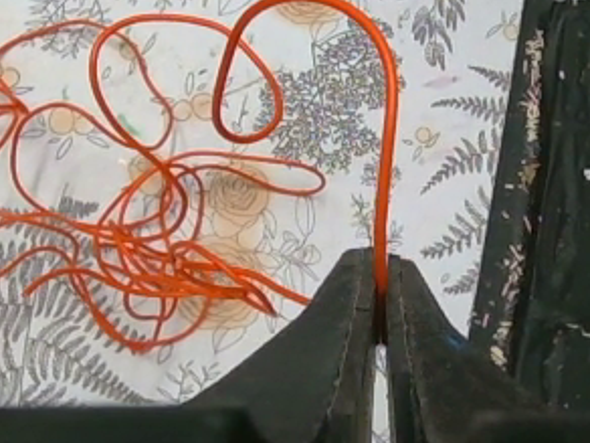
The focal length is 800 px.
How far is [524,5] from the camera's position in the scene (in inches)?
15.34

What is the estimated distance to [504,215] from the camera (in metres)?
0.37

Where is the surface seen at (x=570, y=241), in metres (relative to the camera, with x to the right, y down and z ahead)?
(0.134, 0.010, 0.373)

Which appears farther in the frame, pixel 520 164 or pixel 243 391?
pixel 520 164

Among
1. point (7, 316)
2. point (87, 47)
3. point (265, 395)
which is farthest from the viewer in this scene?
point (87, 47)

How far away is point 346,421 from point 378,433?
0.114ft

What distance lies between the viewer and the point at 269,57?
0.37 meters

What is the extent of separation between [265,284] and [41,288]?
0.302ft

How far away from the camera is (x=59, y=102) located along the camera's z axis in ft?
1.17

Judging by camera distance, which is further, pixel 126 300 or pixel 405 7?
pixel 405 7

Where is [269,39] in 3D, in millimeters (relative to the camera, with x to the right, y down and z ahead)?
(-11, -85, 372)

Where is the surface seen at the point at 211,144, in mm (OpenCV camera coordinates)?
(-37, -35, 360)

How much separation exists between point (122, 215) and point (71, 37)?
0.277 feet

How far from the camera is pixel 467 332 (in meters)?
0.36

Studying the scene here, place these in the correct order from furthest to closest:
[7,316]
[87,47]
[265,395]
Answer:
1. [87,47]
2. [7,316]
3. [265,395]

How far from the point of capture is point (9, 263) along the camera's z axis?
0.34 meters

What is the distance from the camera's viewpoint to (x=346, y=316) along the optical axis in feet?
0.35

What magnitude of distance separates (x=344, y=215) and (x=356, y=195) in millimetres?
11

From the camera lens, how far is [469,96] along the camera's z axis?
14.81 inches

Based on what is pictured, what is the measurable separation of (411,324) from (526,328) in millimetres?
277

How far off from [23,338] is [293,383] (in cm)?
27.6

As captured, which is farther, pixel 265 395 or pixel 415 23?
pixel 415 23

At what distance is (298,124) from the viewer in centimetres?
36.5
